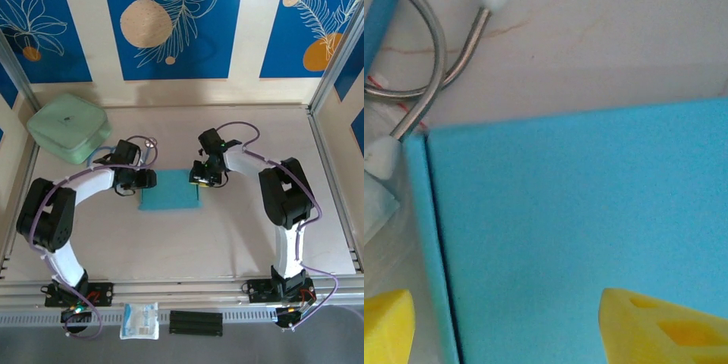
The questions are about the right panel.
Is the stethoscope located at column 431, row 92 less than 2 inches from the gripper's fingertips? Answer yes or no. no
